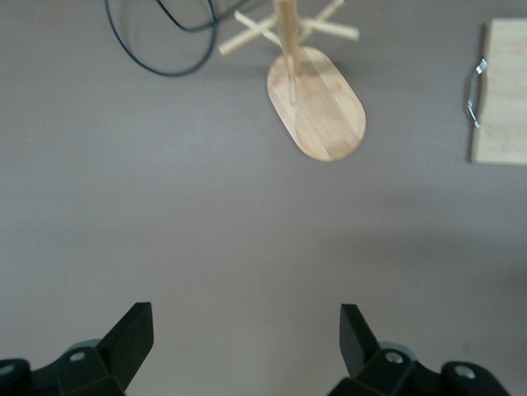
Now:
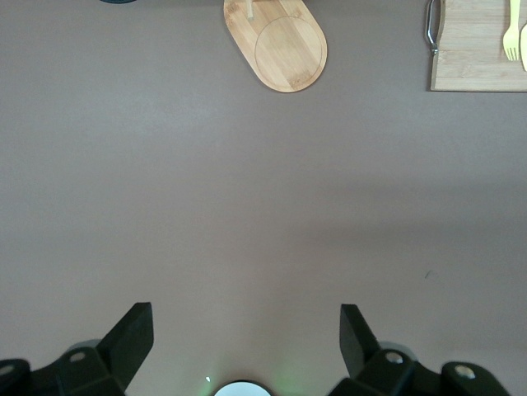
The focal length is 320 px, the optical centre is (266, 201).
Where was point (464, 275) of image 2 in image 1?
[509, 355]
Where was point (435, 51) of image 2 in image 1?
[476, 125]
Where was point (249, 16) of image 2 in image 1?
[291, 89]
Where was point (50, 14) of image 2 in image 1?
[113, 85]
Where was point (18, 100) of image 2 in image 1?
[78, 158]
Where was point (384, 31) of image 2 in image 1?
[424, 104]
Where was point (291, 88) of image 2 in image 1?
[330, 157]
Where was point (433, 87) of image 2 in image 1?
[475, 159]
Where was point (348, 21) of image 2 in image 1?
[388, 94]
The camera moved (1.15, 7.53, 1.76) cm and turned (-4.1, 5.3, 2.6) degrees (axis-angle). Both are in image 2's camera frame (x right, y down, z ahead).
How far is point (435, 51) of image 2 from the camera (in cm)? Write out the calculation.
Match in image 1: (476, 125)
Lens distortion: small
Corrected for the turn = (476, 125) rotated by (4.1, -5.3, -2.6) degrees = (436, 97)
Parallax in y = 97 − 51 = 46 px
Pixels from centre = 97 − 201 = -104 px
Depth = (focal length × move down − pixels from centre × move ahead) ÷ parallax = (320 × 7.53 − (-104) × 1.76) ÷ 46 = (2409.6 − (-183.04)) ÷ 46 = 2592.64 ÷ 46 = 56.4 cm
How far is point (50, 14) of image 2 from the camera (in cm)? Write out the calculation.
Match in image 1: (113, 85)
Lens distortion: small
Corrected for the turn = (113, 85) rotated by (4.1, -5.3, -2.6) degrees = (63, 60)
Parallax in y = 60 − 14 = 46 px
Pixels from centre = 60 − 201 = -141 px
Depth = (focal length × move down − pixels from centre × move ahead) ÷ parallax = (320 × 7.53 − (-141) × 1.76) ÷ 46 = (2409.6 − (-248.16)) ÷ 46 = 2657.76 ÷ 46 = 57.8 cm
